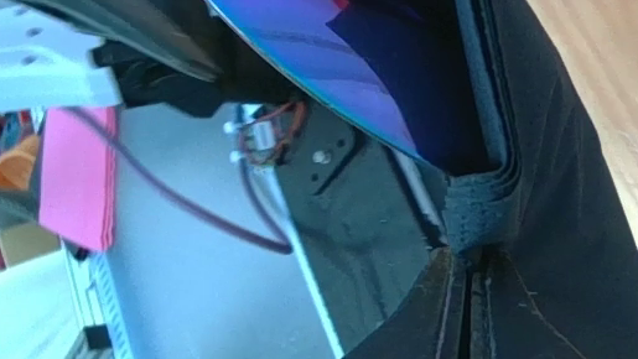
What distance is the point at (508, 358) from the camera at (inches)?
Close to 3.5 inches.
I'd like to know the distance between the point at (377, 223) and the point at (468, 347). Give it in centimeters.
My estimate is 44.4 centimeters.
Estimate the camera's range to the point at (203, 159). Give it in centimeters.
Maybe 75.7 centimeters.
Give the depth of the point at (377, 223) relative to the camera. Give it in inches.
Close to 21.3 inches.
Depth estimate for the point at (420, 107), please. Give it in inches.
About 4.6 inches.
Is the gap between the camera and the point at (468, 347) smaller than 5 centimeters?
Nope
